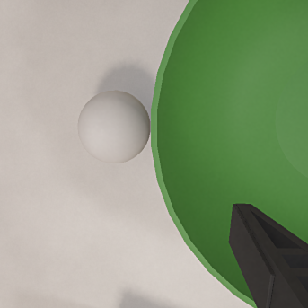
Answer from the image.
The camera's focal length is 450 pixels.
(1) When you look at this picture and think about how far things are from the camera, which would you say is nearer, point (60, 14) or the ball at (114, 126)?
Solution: The ball at (114, 126)
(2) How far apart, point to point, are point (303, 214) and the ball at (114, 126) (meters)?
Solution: Roughly 0.119 metres
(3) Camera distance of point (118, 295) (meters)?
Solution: Roughly 0.304 metres
